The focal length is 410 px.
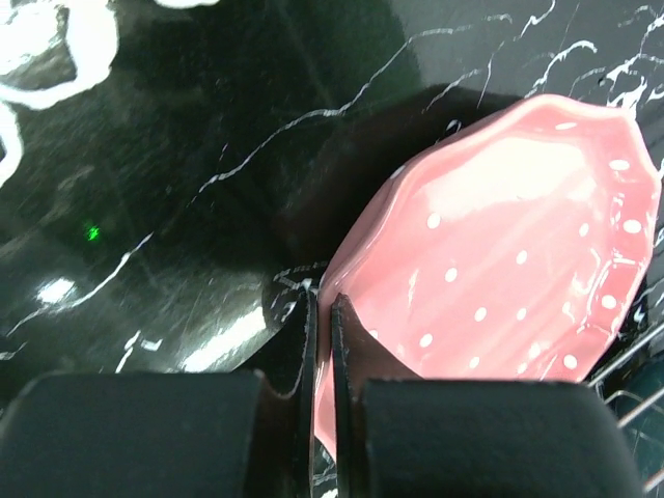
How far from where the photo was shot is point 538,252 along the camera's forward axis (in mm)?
195

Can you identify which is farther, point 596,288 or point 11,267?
point 596,288

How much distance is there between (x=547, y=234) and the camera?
193 mm

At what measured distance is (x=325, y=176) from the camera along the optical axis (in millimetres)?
149

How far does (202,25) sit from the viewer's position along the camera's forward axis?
115mm

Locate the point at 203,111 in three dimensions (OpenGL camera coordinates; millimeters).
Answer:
(-40, 44, -125)

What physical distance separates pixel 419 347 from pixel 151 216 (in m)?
0.13

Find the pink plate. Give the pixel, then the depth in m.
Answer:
[508,250], 0.187 m

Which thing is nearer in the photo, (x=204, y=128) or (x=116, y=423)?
(x=116, y=423)

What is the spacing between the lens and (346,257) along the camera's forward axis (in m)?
0.13

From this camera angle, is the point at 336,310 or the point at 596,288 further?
the point at 596,288

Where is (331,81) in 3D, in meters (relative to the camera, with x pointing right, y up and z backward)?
(-0.001, 0.058, -0.136)

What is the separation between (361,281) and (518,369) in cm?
13.3

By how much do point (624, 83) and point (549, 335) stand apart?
0.13 metres

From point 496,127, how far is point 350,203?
0.195 ft

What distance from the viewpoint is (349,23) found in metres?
0.13

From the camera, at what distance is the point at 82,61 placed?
0.11m

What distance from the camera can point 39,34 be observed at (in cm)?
10.3
